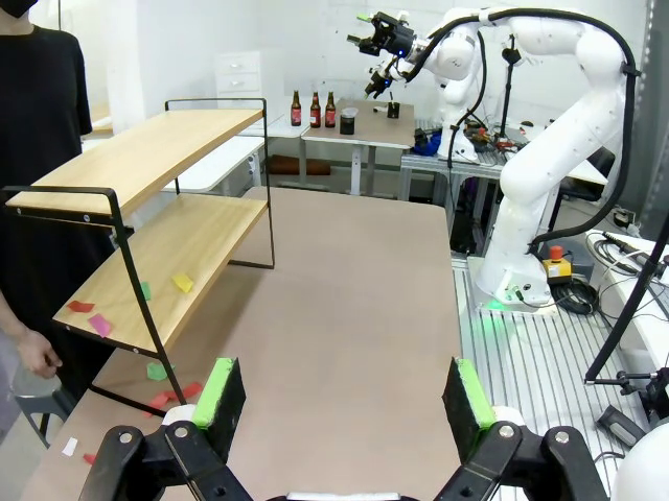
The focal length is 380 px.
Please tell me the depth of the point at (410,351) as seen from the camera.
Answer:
roughly 0.629m
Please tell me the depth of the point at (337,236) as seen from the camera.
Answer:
roughly 0.931m
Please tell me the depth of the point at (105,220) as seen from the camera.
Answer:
roughly 0.301m
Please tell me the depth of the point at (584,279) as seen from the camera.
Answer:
roughly 1.041m
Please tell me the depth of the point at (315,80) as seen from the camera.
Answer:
roughly 3.322m
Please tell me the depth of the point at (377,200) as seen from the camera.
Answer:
roughly 1.111m
